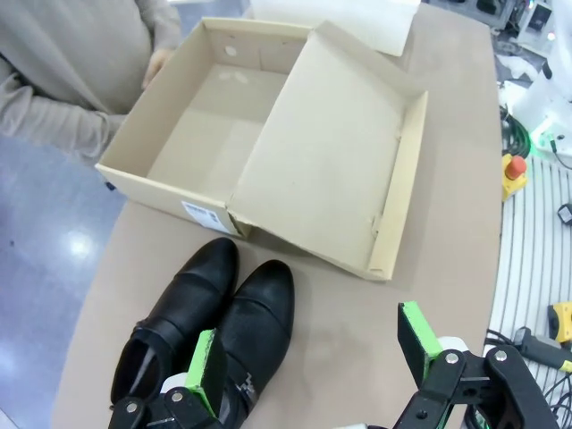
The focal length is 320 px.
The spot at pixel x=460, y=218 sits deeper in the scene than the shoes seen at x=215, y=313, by 6.4 cm.
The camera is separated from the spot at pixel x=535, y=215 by 58.1 cm.
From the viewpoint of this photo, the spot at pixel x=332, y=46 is 45.7 cm away.
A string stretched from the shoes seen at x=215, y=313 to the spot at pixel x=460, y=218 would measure 38.3 cm.
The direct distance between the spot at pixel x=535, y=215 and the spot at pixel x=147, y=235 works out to 78.2 cm.
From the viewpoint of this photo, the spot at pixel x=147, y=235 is 47.0 cm away.
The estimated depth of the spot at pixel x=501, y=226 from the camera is 57.9 cm.
